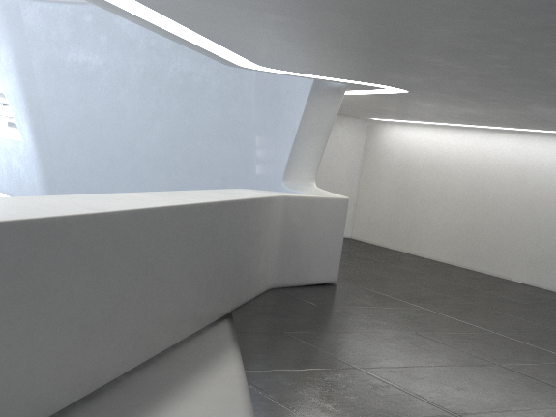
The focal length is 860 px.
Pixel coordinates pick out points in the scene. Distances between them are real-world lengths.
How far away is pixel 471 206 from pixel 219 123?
7.27 meters

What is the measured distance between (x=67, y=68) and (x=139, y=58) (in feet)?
8.64

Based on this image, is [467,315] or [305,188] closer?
[467,315]

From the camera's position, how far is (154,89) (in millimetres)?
22576

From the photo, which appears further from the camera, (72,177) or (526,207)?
(72,177)

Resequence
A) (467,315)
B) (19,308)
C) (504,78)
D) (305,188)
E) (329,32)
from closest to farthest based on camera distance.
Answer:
(19,308) < (329,32) < (504,78) < (467,315) < (305,188)

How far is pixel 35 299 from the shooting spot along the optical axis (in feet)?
22.0

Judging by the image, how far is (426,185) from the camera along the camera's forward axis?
24.8 m

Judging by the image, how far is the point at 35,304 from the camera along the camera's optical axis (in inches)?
265

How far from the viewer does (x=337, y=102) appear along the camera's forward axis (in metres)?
17.4

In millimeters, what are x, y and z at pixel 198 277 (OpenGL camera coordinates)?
(-979, -850, -10829)

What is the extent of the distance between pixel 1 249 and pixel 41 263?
2.05ft

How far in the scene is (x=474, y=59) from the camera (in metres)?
10.4

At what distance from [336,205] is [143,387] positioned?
841 cm

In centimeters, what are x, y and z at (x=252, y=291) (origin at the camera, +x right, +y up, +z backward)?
(-40, -133, -1393)

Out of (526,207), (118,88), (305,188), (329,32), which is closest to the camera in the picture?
(329,32)

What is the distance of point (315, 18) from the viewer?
874cm

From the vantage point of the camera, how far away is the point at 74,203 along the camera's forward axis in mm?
8031

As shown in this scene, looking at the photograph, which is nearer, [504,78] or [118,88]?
[504,78]

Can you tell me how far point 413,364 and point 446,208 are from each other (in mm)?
13706

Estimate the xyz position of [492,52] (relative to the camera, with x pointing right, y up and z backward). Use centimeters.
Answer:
(247, 179, -968)

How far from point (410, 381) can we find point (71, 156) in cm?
1632

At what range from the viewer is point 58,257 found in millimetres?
6966
